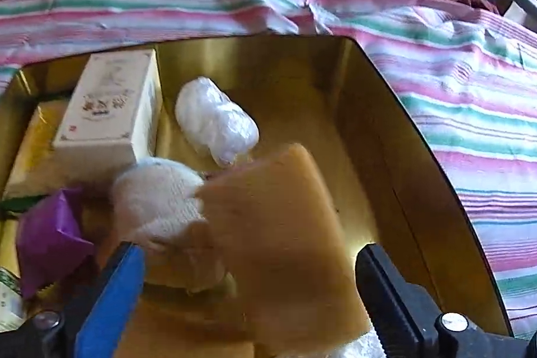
1. What's the sponge at pixel (275, 227)'s width? I need it in centimetres. Number only.
4.3
2. Okay, the sponge at pixel (275, 227) versus the purple packet at pixel (50, 243): which one's closer to the camera?
sponge
3. Estimate the distance from the camera to the white carton at pixel (105, 132). I need it in centimetres. Number only.
19.7
